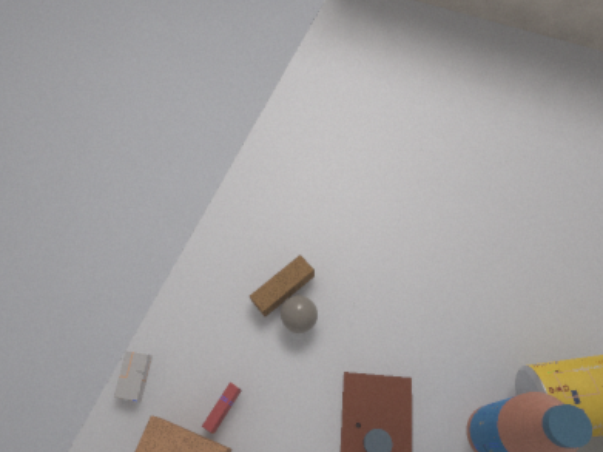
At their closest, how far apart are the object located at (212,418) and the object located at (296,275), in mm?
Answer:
about 84 millimeters
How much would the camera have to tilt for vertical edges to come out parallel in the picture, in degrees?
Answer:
about 67 deg
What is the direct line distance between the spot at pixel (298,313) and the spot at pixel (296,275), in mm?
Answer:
about 52 millimeters
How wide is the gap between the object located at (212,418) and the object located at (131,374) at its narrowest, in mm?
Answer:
about 80 millimeters
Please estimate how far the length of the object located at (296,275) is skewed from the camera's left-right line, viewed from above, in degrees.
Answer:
about 40 deg
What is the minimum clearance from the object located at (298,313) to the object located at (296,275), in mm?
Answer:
about 7 millimeters
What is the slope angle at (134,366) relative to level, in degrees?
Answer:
about 1 deg
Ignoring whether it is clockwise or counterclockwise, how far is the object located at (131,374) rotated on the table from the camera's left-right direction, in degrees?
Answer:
about 82 deg
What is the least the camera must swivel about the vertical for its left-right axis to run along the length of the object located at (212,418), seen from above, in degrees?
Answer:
about 58 deg
